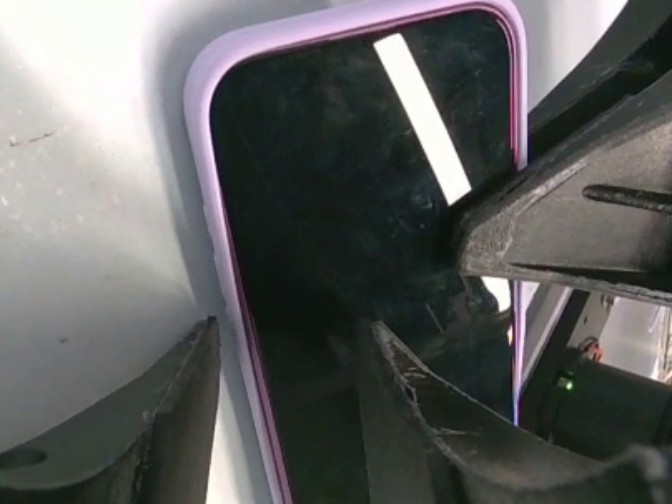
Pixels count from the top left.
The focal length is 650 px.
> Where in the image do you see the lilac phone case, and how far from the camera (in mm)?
column 202, row 122, 123 millimetres
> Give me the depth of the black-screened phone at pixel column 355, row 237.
148 millimetres.
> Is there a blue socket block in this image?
No
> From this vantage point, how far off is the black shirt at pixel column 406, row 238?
I can't answer that: there isn't a black shirt in the photo.
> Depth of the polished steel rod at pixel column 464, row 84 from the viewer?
I can't answer that: there isn't a polished steel rod in the photo.
